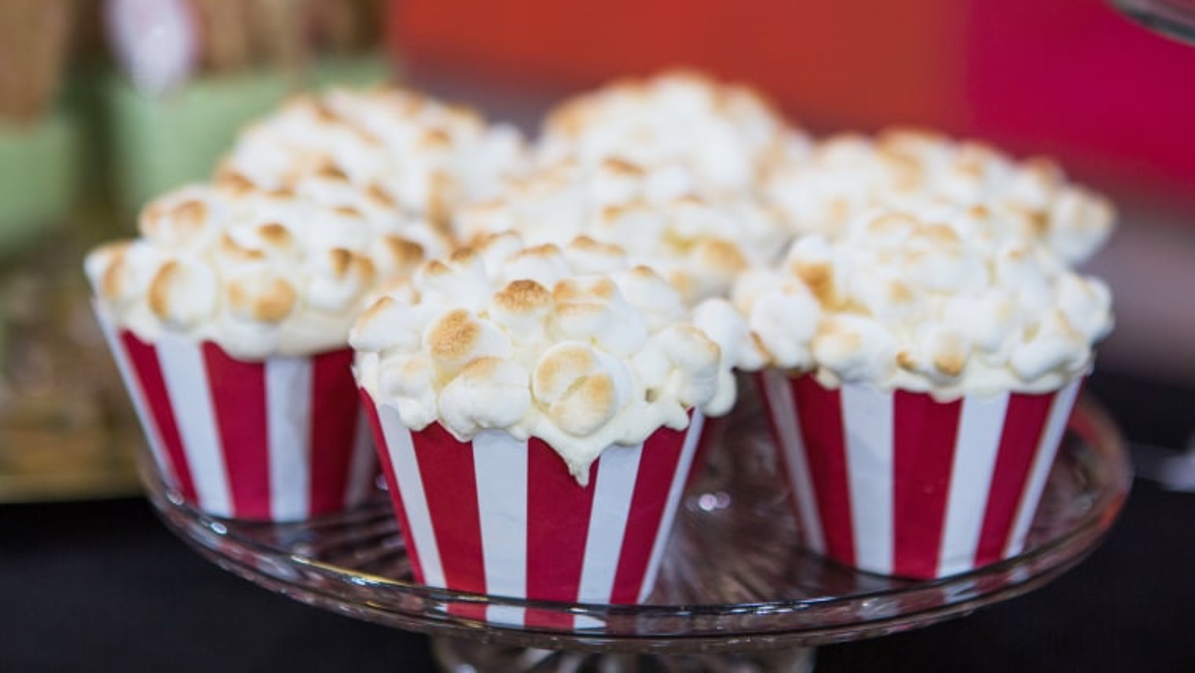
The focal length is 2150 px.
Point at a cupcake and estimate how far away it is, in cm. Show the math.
Position in the image: (535, 419)
Edges: (500, 236), (569, 601)
Size in pixels = sqrt((569 - 500)^2 + (601 - 236)^2) = 371 px
Real size: about 7.3 cm
Depth = focal length * real size / size in pixels = 2150 * 7.3 / 371 = 42.3 cm
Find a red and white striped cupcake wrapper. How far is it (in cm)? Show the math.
Position in the image: (532, 514)
Edges: (393, 499), (667, 530)
Size in pixels = sqrt((667 - 393)^2 + (530 - 499)^2) = 276 px
Real size: about 5.5 cm
Depth = focal length * real size / size in pixels = 2150 * 5.5 / 276 = 42.8 cm
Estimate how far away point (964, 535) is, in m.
0.463
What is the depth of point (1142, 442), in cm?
59.2
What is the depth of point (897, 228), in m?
0.468
